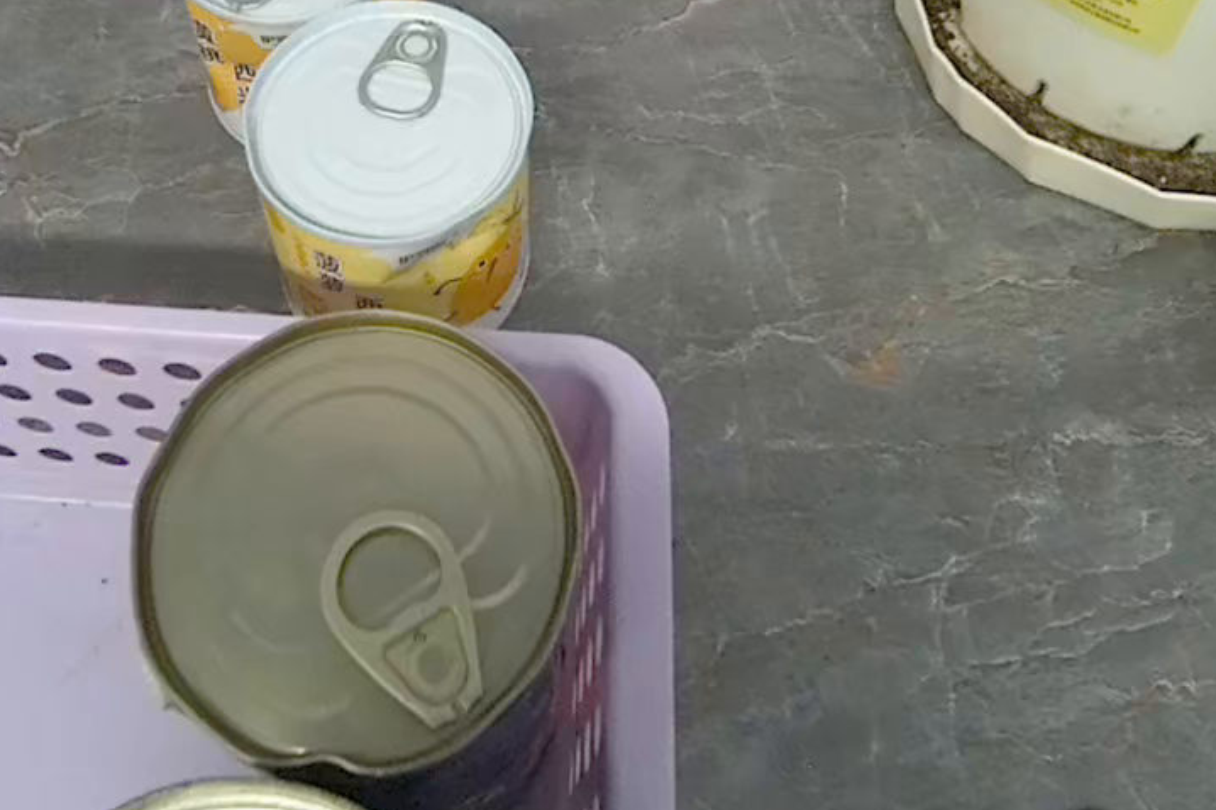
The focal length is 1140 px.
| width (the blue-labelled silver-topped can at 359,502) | 0.074 metres |
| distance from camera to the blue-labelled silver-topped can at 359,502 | 0.191 metres |
